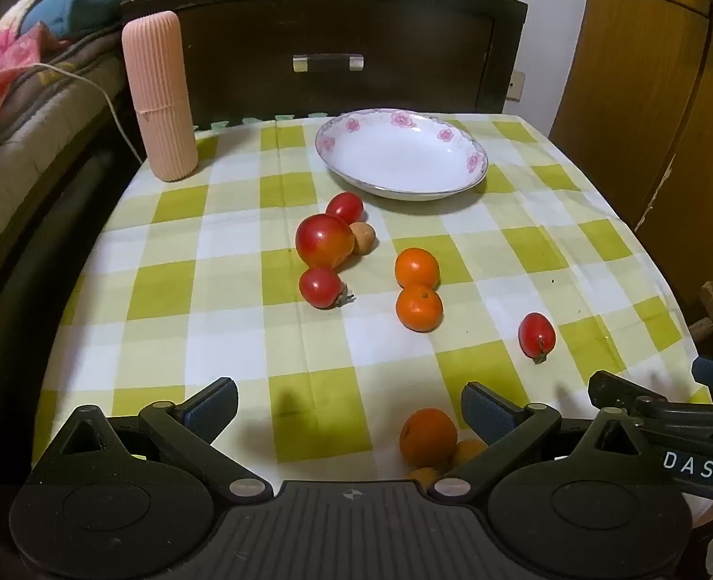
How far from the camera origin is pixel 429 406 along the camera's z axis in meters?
0.206

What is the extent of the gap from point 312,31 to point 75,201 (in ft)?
1.124

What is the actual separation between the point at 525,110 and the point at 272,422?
1.060 metres

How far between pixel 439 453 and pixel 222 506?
0.143 m

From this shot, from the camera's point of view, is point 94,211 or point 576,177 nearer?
point 94,211

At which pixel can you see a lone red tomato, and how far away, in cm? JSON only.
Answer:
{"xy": [536, 335], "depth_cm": 22.1}

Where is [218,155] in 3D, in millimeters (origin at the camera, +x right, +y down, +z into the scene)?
(-164, -163, 373)

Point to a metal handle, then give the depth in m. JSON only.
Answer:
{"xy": [327, 61], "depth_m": 0.375}

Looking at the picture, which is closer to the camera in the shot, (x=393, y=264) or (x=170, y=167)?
(x=393, y=264)

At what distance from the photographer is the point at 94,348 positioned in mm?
204

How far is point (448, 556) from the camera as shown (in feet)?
0.133

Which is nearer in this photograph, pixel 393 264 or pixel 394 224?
pixel 393 264

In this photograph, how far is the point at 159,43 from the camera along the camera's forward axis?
21.5cm

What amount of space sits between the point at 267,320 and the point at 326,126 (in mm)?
237

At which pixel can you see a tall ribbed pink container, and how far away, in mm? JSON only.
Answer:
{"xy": [159, 96], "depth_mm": 255}

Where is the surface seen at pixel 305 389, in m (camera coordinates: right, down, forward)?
(-0.031, 0.061, 0.207)

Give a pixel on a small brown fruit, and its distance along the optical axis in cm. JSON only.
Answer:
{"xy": [363, 238], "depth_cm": 27.2}

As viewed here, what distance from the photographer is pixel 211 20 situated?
0.311 meters

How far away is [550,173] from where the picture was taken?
39.0 cm

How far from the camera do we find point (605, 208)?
1.171ft

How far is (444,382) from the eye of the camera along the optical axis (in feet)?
0.714
